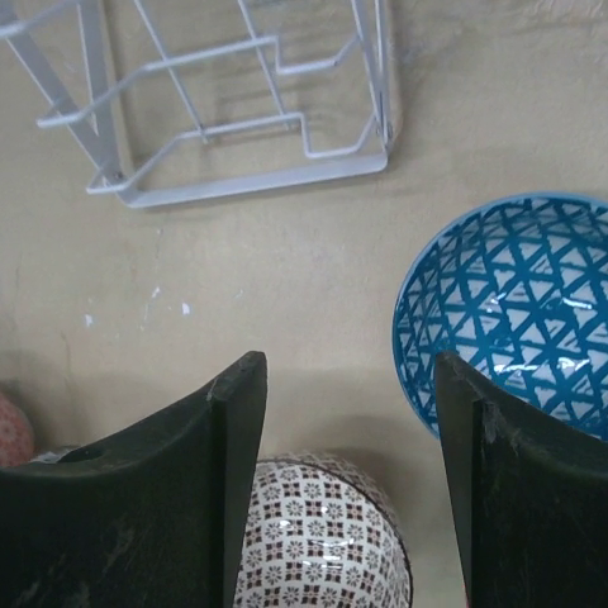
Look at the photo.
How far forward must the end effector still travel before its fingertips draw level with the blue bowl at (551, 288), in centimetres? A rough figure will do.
7 centimetres
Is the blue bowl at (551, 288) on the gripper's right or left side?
Right
